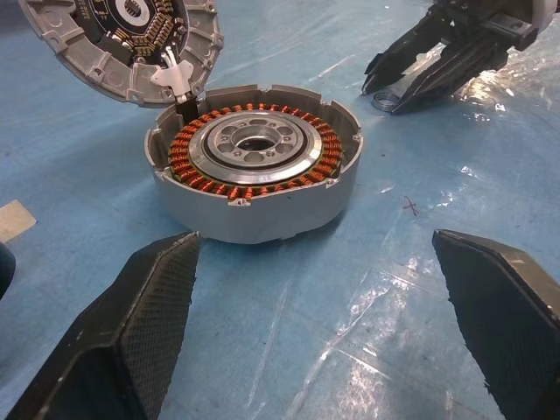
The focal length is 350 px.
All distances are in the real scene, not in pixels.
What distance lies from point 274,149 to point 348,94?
0.14 m

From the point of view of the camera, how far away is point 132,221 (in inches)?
6.27

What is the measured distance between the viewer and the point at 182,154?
15.0 cm

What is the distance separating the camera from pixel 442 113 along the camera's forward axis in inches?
9.46

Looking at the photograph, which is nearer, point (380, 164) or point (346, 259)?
point (346, 259)

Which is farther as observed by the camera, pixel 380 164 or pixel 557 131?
pixel 557 131

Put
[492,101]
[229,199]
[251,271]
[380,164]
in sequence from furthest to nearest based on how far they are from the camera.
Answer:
[492,101] → [380,164] → [251,271] → [229,199]

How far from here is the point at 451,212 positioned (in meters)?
0.17

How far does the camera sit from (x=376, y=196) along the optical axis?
0.18 m

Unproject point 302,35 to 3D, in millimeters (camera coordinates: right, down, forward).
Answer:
(23, -189, 360)

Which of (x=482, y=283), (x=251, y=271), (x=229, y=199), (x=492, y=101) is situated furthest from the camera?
(x=492, y=101)

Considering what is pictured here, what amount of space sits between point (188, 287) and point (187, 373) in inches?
1.45

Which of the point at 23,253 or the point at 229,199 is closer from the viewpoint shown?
the point at 229,199

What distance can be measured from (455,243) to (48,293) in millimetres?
145

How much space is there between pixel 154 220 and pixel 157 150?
0.03 m

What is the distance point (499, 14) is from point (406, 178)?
0.13 meters

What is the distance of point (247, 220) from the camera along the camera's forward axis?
124mm

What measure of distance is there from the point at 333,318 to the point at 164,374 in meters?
0.07

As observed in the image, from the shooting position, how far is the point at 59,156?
0.19 meters

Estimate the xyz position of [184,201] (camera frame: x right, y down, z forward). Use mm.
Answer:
(-35, -5, 127)

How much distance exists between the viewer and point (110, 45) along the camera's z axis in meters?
0.15

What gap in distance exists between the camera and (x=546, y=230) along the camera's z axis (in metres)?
0.16

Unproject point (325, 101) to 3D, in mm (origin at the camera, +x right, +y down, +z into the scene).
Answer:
(23, -57, 174)
